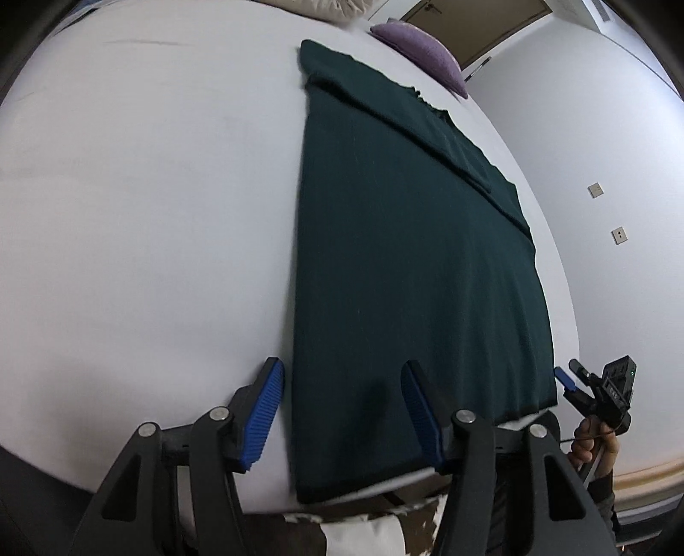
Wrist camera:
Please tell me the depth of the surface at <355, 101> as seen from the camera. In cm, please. 22.0 cm.
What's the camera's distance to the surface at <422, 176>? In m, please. 0.241 m.
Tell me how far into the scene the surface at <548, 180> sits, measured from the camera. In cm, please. 128.5 cm.
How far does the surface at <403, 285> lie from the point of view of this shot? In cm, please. 17.5 cm.
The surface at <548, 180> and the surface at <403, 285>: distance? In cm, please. 193.9 cm.
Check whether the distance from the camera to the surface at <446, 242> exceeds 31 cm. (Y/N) N.
